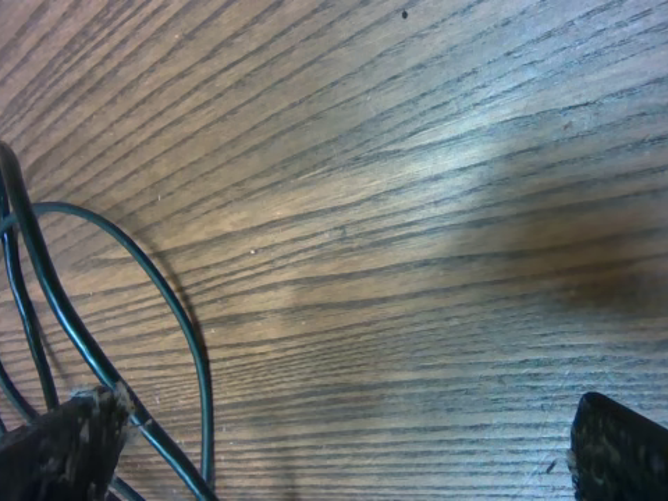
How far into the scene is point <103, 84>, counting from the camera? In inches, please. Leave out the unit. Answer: 7
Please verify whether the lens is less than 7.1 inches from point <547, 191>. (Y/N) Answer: Y.
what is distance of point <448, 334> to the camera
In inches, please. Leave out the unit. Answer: 5
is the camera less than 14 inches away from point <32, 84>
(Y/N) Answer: Y.
